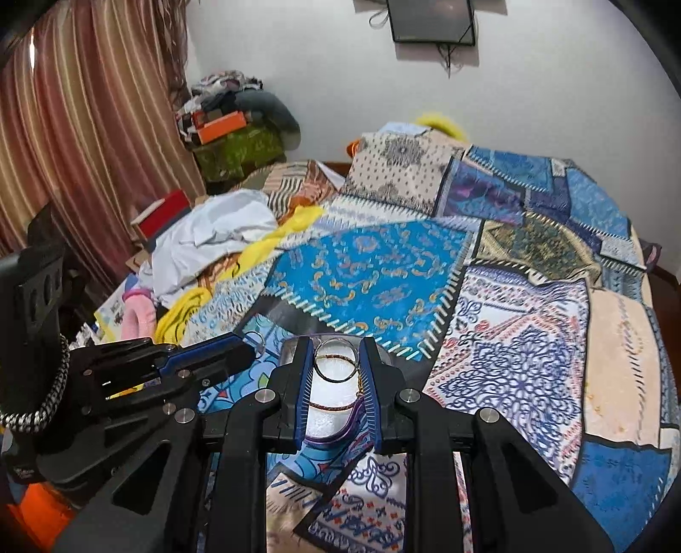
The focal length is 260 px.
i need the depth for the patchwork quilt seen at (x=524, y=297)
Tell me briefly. 232 millimeters, roughly.
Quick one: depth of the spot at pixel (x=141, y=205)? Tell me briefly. 1335 millimeters.
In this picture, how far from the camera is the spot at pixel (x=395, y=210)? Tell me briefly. The spot at pixel (x=395, y=210) sits about 510 millimeters away.
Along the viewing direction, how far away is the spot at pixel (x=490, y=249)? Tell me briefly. I'd say 339 millimeters.
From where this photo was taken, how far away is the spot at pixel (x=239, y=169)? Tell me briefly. About 1368 millimeters from the camera.
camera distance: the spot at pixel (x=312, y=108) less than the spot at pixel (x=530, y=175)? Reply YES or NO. NO
